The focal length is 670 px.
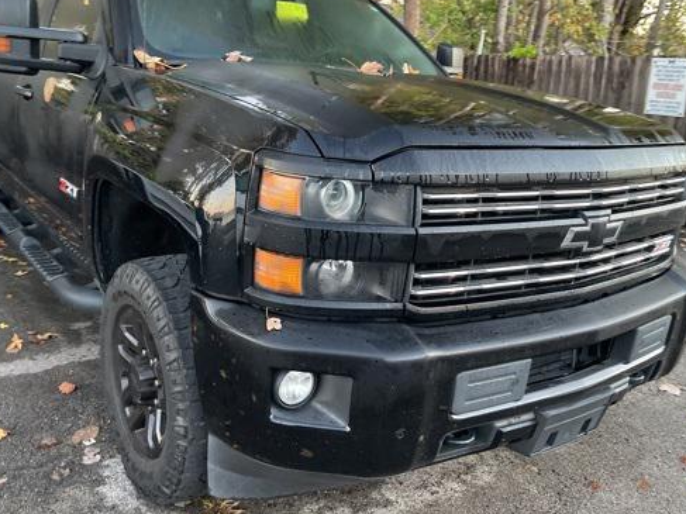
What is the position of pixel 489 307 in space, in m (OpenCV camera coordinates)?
(0.43, 0.15, 1.99)

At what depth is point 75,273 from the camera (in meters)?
3.58

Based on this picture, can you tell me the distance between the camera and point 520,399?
2.01 meters

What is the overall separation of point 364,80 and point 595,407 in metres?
1.44

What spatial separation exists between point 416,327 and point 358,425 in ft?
1.02

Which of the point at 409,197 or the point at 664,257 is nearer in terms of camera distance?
the point at 409,197

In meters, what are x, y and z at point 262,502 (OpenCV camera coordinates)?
(-0.30, 0.91, 2.53)

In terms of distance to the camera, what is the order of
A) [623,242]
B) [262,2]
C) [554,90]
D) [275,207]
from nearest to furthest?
[275,207] < [623,242] < [262,2] < [554,90]

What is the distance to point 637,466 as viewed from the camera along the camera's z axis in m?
2.91

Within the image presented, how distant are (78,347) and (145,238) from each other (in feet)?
4.43

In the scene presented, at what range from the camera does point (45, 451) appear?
8.97 ft

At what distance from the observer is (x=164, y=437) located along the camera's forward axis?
7.26ft

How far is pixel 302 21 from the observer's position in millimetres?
3295

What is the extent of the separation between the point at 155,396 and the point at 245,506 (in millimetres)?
536

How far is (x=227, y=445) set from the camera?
78.4 inches

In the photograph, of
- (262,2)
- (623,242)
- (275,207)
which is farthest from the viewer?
(262,2)

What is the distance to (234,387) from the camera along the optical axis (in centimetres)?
187

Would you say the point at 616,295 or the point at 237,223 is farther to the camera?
the point at 616,295

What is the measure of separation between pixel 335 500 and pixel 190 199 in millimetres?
1296

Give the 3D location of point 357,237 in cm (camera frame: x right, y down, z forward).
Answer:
(4, -5, 177)

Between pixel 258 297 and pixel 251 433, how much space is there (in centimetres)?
38

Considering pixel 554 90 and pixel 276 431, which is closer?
pixel 276 431

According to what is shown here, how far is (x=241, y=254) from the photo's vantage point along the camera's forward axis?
6.06 feet
